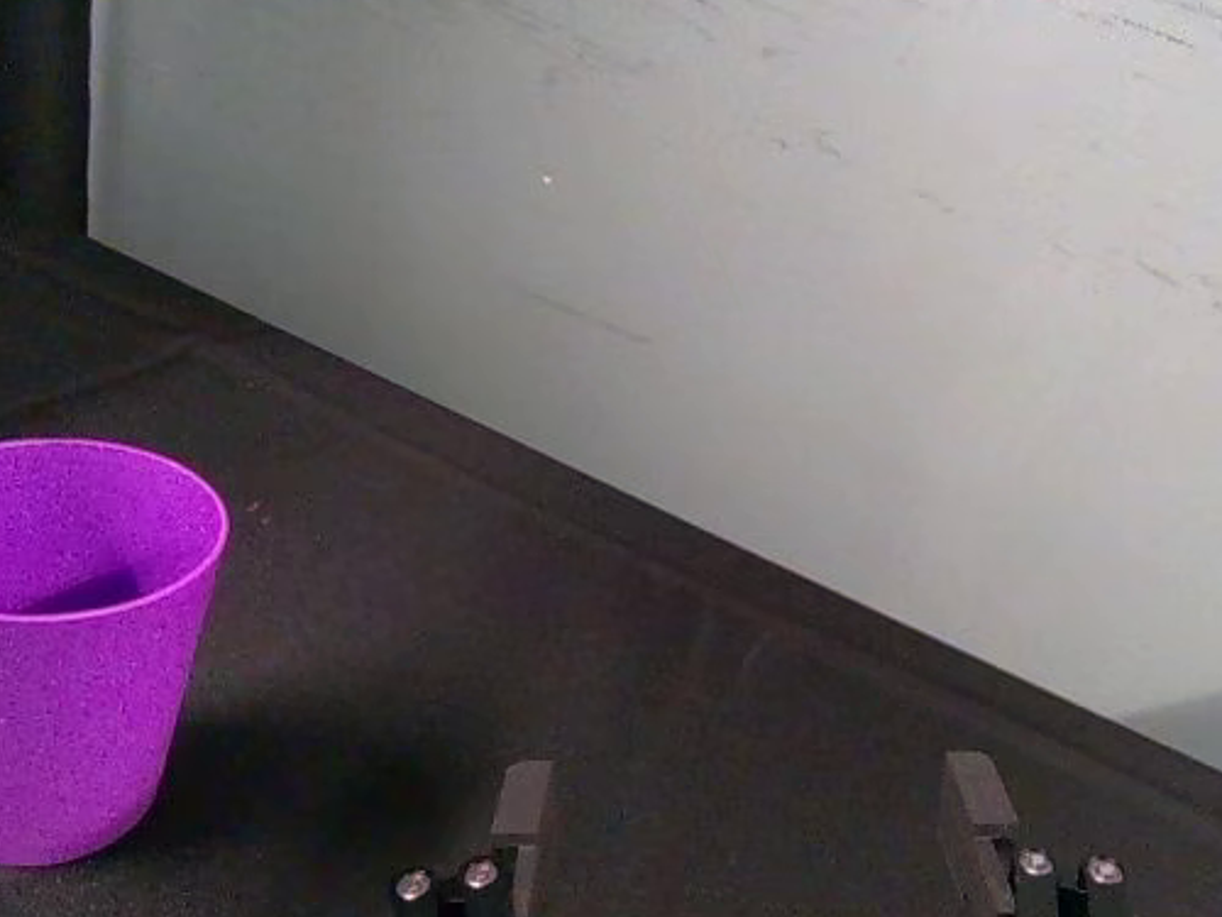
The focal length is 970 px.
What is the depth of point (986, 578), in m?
0.728
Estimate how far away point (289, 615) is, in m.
0.323
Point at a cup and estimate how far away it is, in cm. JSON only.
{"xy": [52, 656], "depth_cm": 19.4}
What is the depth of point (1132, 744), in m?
0.385
